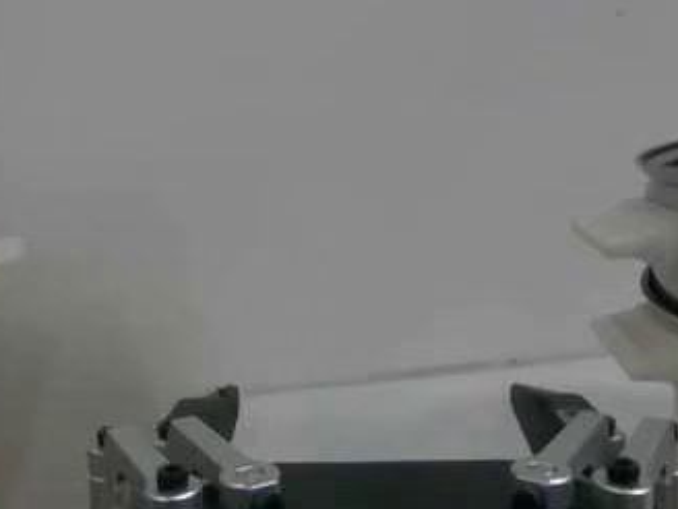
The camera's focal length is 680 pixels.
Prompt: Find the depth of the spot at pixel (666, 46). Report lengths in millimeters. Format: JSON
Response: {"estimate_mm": 613}

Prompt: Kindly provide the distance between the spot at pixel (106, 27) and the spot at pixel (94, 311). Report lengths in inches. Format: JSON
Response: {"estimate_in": 11.6}

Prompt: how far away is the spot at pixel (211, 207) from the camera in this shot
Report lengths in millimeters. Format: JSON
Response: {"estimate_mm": 693}

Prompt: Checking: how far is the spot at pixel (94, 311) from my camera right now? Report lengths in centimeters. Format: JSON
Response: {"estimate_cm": 73.0}

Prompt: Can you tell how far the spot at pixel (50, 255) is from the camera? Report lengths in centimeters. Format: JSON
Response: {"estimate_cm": 72.3}

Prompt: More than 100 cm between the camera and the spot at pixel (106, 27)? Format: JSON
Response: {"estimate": false}

